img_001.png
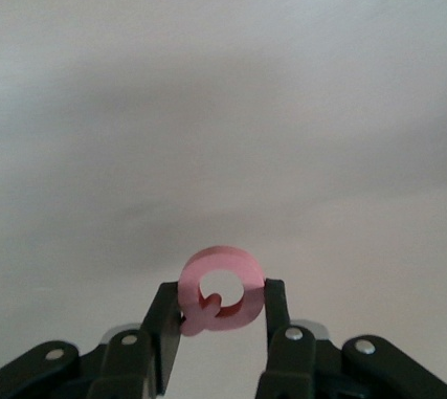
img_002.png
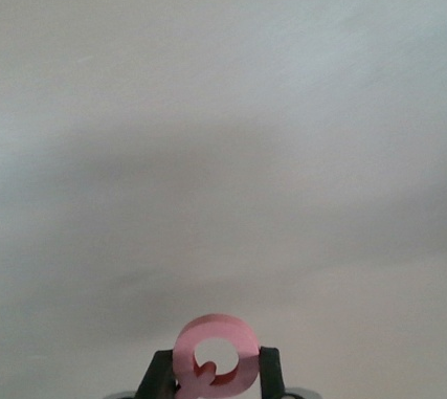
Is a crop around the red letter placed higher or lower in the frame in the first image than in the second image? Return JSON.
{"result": "higher"}
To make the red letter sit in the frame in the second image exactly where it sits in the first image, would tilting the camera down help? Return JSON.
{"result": "yes"}
